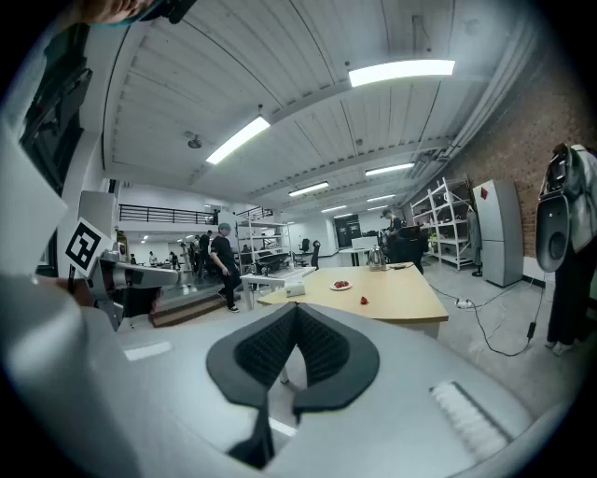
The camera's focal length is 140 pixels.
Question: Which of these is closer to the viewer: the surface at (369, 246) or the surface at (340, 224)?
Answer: The surface at (369, 246)

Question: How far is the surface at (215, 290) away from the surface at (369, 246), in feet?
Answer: 12.4 ft

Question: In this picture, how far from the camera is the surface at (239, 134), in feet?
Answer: 4.8 ft

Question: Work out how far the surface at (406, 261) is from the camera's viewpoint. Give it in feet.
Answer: 5.2 ft

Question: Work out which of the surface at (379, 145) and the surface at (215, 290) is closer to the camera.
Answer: The surface at (379, 145)

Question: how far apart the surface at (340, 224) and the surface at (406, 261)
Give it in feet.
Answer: 14.6 ft

